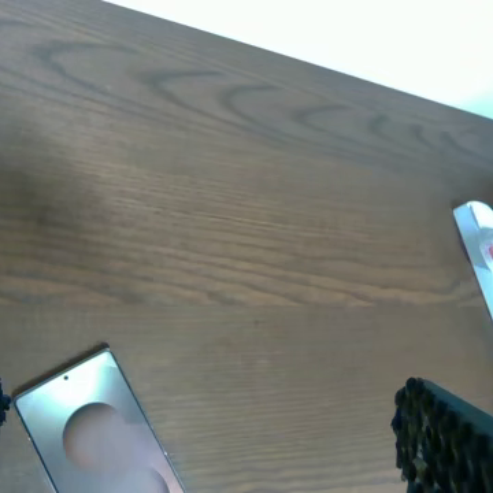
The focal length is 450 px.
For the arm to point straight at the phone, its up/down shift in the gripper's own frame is 0.19m down.
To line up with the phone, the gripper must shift left.
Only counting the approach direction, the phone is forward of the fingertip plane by 0.15m.
